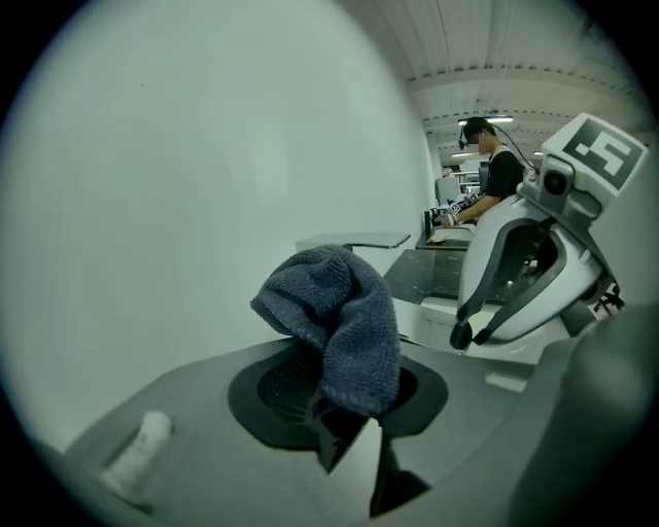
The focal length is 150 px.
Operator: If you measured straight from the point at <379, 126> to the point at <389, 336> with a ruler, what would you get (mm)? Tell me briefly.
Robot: ~625 mm
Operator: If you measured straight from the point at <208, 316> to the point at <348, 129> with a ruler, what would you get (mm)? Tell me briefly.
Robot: ~407 mm
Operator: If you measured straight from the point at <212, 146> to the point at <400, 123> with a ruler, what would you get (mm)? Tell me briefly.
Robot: ~1023 mm
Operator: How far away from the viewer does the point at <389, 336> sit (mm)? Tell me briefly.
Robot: It's about 60 mm away.
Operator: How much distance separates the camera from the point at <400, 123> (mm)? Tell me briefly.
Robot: Maybe 671 mm.
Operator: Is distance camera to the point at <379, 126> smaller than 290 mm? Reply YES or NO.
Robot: NO
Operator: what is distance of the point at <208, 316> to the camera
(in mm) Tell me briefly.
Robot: I'd estimate 117 mm.
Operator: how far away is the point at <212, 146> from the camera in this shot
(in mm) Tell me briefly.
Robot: Close to 109 mm.
